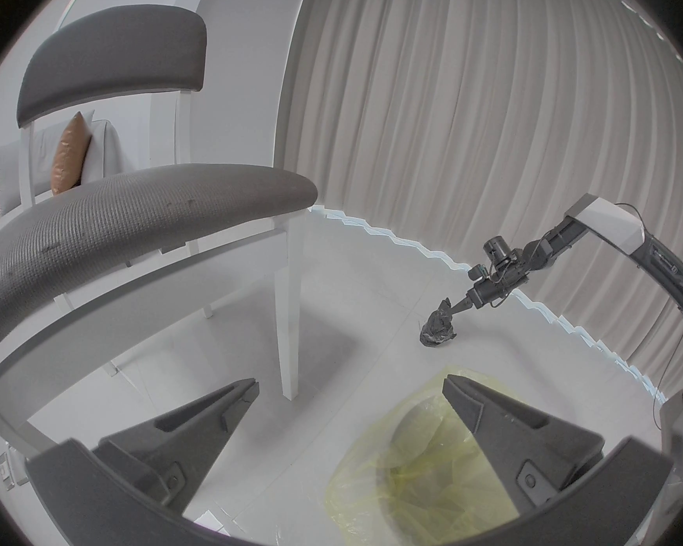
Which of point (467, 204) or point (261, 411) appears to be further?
point (467, 204)

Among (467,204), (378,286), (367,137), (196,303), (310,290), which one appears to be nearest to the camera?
(196,303)

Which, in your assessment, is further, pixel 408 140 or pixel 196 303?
pixel 408 140

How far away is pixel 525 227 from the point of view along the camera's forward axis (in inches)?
35.92

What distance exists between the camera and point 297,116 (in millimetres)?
1561

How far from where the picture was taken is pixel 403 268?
106.3 cm

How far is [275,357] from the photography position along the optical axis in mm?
499

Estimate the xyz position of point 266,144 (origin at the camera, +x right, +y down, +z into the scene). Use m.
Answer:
(-0.729, -1.256, 1.721)

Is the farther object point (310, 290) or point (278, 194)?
point (310, 290)

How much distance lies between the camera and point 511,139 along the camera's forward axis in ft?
2.62

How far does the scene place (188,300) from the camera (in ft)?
0.45

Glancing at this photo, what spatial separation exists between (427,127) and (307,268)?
111.7 centimetres

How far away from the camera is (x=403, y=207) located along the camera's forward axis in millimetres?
1329

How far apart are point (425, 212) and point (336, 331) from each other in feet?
3.52

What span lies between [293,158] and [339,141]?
0.56 meters

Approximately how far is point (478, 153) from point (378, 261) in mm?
910

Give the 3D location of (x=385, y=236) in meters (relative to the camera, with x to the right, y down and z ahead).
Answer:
(0.320, -0.266, 1.465)

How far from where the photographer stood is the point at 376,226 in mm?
1498

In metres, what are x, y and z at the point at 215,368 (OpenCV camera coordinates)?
(-0.319, 0.238, 0.431)

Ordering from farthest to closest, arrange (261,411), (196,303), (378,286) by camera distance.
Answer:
(378,286) > (261,411) > (196,303)

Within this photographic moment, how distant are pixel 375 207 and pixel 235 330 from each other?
1239 millimetres

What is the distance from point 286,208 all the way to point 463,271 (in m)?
1.33

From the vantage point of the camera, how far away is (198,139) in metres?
1.22
